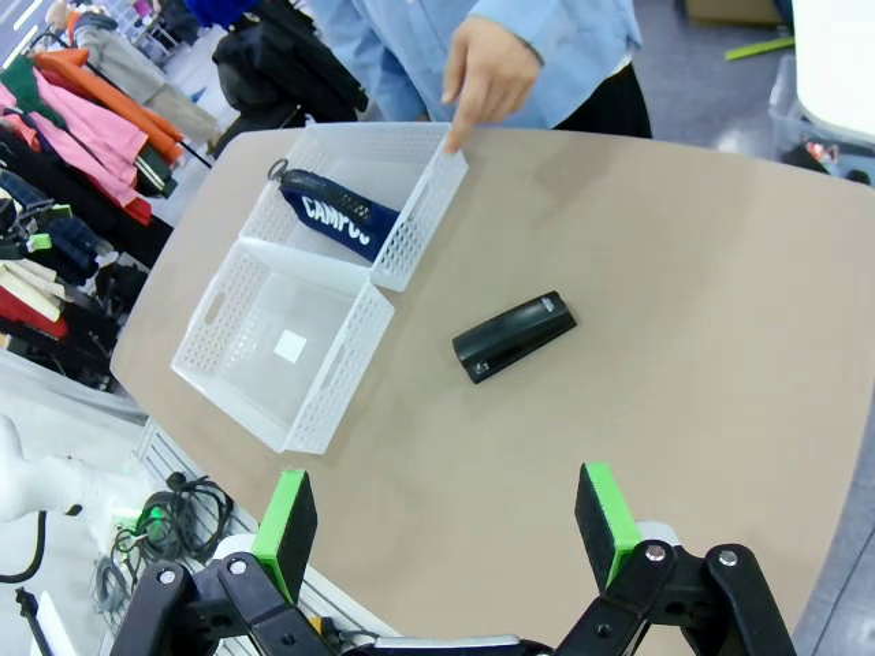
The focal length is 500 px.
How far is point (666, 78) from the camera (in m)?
1.626
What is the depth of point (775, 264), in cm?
39.3
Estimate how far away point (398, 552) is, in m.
0.468
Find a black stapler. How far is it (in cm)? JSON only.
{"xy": [506, 338], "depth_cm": 45.6}
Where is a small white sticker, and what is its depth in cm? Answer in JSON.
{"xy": [290, 347], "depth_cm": 64.6}
